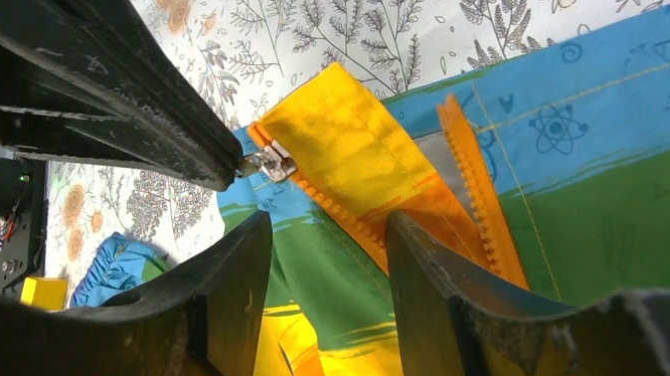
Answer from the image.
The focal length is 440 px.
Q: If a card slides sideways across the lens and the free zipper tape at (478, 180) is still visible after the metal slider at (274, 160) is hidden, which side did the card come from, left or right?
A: left
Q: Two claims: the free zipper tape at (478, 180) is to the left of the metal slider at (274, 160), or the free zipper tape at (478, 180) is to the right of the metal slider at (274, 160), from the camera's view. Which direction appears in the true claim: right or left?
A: right
